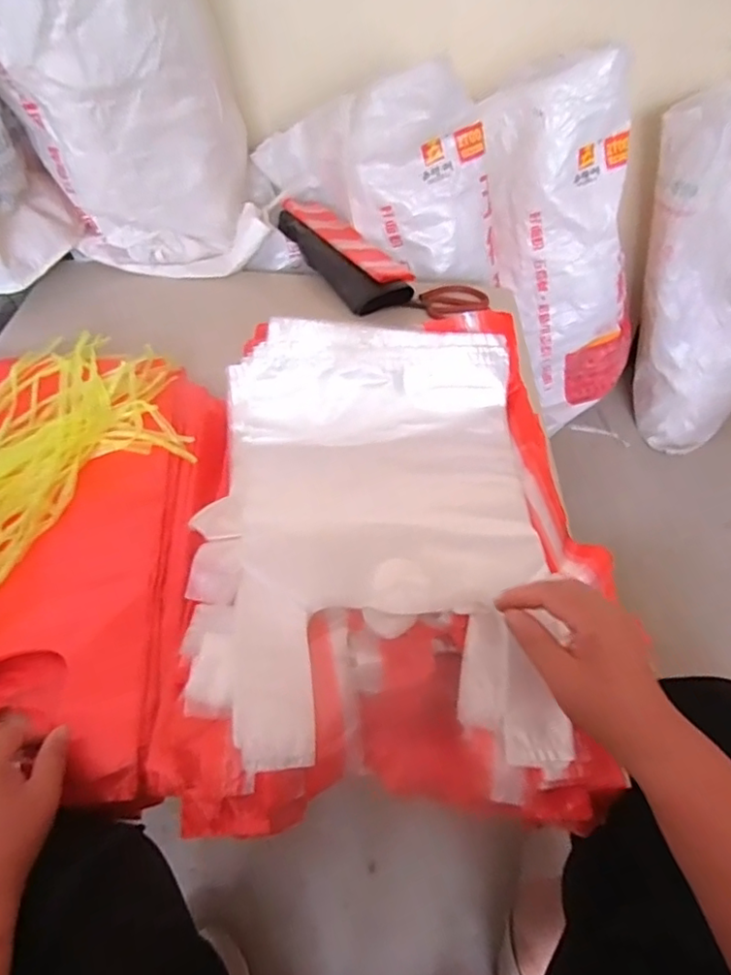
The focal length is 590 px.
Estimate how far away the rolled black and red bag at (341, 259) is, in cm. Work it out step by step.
Edge pixels: (289, 200), (390, 308)
True size ≈ 25.8 cm
Size in the image = √((390 - 289)² + (308 - 200)²) = 148 px
Depth = focal length × true size / size in the image = 590 × 25.8 / 148 = 102.9 cm
